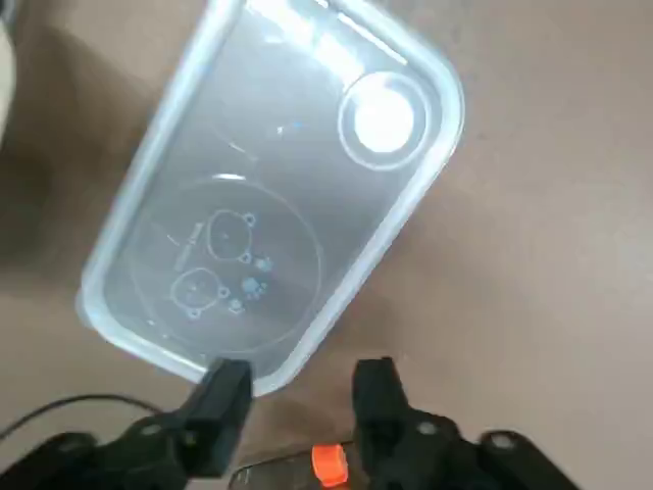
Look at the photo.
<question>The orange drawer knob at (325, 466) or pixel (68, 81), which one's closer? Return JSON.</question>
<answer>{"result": "pixel (68, 81)"}</answer>
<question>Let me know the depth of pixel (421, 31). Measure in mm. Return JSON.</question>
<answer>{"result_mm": 158}</answer>
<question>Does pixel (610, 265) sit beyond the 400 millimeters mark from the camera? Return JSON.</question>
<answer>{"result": false}</answer>
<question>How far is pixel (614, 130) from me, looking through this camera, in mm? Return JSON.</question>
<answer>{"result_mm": 175}</answer>
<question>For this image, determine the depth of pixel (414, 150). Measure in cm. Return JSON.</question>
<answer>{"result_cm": 17.3}</answer>
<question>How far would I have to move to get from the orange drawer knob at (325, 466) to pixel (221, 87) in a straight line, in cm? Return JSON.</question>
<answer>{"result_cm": 18.3}</answer>
